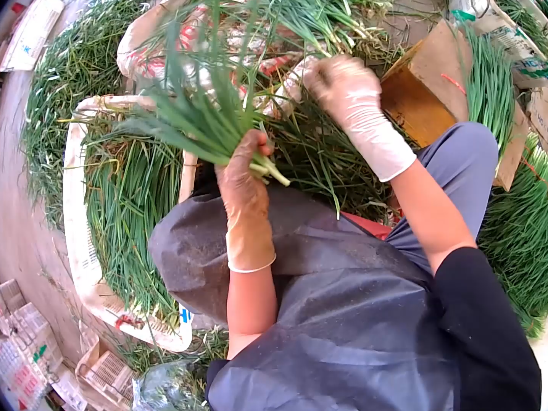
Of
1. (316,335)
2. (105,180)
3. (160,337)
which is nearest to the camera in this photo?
(316,335)

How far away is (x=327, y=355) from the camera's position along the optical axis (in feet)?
0.661

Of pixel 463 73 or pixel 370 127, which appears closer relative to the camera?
pixel 370 127

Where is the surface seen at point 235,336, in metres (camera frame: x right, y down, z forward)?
(-0.074, 0.224, 0.358)

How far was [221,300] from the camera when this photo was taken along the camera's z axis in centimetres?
37.5

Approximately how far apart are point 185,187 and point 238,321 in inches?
11.10

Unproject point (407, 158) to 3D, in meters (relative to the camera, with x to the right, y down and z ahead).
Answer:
(0.177, -0.065, 0.274)

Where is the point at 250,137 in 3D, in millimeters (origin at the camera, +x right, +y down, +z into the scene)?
(-32, -86, 290)

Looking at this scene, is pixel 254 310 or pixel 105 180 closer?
pixel 254 310

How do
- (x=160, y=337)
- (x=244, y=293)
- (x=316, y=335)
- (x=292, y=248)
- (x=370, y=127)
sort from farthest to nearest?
1. (x=160, y=337)
2. (x=292, y=248)
3. (x=244, y=293)
4. (x=370, y=127)
5. (x=316, y=335)

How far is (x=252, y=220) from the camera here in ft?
1.000

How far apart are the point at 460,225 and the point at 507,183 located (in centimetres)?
46.1

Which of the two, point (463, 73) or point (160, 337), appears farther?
point (160, 337)

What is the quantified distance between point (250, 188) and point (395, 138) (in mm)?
204

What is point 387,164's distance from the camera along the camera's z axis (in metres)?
0.282

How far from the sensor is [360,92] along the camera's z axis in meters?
0.274

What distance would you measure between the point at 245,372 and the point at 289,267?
0.627ft

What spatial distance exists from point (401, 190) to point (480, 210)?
0.702ft

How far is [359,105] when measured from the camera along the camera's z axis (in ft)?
0.903

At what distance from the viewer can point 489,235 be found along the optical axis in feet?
2.029

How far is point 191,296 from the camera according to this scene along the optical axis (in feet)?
1.151

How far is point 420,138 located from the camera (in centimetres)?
66.8

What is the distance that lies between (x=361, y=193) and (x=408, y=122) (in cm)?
31.8
